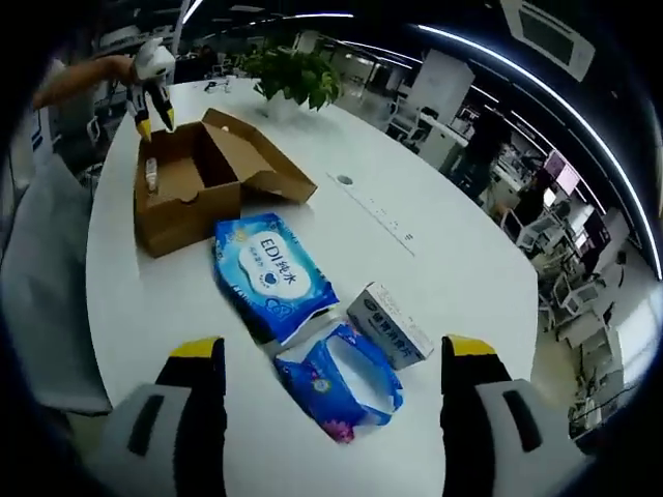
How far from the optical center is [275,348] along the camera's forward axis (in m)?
0.233

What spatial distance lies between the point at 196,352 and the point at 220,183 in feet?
1.081

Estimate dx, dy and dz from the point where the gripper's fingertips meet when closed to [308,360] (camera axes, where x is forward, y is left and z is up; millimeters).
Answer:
(69, 36, -62)

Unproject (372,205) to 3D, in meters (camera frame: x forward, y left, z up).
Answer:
(0.493, -0.093, 0.091)

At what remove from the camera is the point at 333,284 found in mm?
321

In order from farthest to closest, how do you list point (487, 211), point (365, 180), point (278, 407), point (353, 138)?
point (487, 211) → point (353, 138) → point (365, 180) → point (278, 407)

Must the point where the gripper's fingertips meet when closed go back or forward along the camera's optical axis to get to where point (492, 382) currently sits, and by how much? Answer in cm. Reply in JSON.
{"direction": "back", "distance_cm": 7.3}

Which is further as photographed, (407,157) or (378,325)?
(407,157)

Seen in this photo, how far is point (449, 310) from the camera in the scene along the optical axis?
0.351 m

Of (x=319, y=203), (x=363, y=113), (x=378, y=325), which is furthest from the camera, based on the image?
(x=363, y=113)

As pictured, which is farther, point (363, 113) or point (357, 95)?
point (357, 95)

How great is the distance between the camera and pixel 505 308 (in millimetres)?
405

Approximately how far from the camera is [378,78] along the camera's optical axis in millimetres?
4505

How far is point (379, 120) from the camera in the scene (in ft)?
13.329

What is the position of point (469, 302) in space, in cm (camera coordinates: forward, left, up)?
(37.9, -28.7, -12.1)

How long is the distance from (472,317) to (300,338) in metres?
0.339

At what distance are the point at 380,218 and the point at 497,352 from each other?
396mm

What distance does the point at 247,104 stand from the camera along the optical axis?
31.50 inches

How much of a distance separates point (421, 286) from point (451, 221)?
321mm

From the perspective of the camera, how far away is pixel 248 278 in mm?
253

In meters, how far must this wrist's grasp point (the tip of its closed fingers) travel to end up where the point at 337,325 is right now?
0.108

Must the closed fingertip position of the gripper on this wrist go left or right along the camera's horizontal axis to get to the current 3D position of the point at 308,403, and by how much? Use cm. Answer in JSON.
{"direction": "left", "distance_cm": 3.6}

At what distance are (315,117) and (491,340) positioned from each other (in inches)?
39.97

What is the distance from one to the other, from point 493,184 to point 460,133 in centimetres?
297.1

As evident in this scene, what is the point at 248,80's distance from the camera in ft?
4.255

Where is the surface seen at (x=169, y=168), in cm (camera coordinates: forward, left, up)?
(37.6, 37.4, 17.6)

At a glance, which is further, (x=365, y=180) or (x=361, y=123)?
(x=361, y=123)
